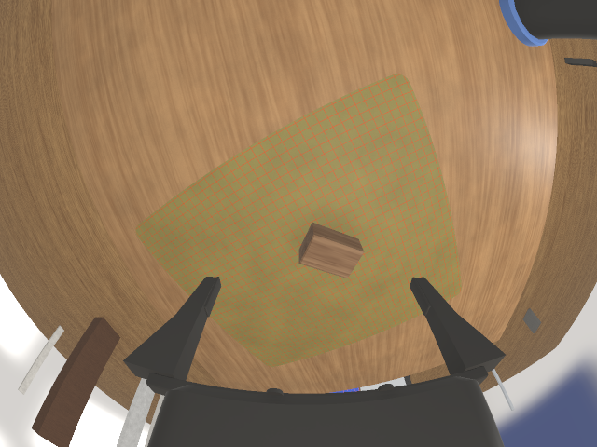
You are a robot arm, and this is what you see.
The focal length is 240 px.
With the block at x=330, y=250 as zero, what's the depth of point x=542, y=279? My estimate is 49.1 in.
Depth estimate for point x=217, y=146, please. Looks like 8.9 in.
please estimate depth for point x=425, y=204 Its depth is about 10.1 in.
How far is point x=418, y=62 from me, looking through this camera? 7.3 in, roughly.
More than 3 in between the camera and point x=411, y=60? yes
